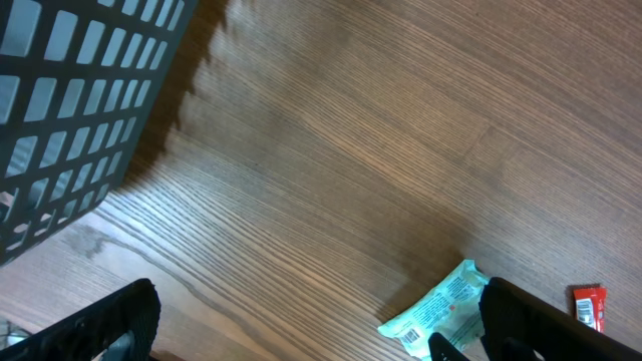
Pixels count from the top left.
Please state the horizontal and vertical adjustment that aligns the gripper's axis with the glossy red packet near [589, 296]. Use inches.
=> right by 11.6 inches, down by 7.7 inches
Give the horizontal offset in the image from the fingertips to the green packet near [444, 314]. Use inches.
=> right by 5.2 inches
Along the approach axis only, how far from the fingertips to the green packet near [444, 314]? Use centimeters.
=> 17.8 centimeters
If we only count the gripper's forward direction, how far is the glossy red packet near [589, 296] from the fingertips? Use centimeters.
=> 19.1 centimeters
